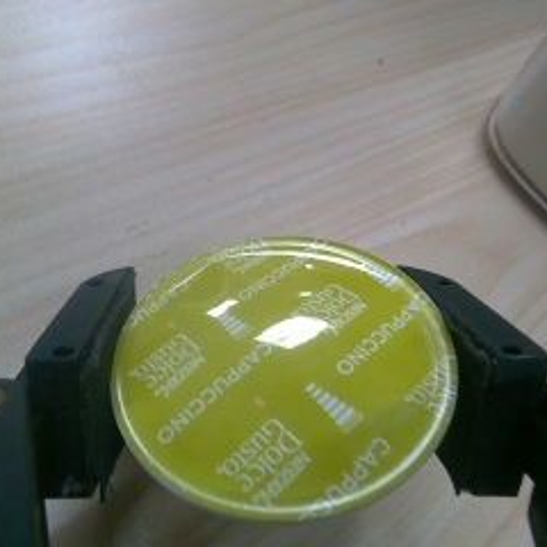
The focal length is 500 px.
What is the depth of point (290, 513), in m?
0.062
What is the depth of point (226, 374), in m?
0.073
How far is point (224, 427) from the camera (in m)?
0.069
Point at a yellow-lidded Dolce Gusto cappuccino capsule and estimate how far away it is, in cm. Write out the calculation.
Position in the image: (286, 374)
Edges: (114, 360), (454, 398)
Size in the image = sqrt((454 - 114)^2 + (398 - 360)^2) = 342 px
True size ≈ 5.0 cm
Depth = focal length * true size / size in the image = 500 * 5.0 / 342 = 7.3 cm
